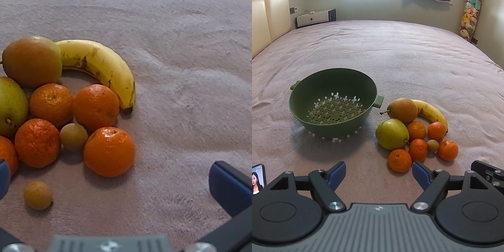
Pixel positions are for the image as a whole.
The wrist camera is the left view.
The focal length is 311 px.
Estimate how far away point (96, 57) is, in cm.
35.4
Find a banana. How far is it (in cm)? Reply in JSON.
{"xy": [102, 63], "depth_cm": 34.7}
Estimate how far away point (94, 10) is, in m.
0.468
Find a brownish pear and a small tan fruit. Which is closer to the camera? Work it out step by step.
Brownish pear: at (31, 61), depth ≈ 31.8 cm
Small tan fruit: at (74, 137), depth ≈ 28.7 cm
Depths: 28.7 < 31.8
Answer: small tan fruit
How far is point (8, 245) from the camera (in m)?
0.059
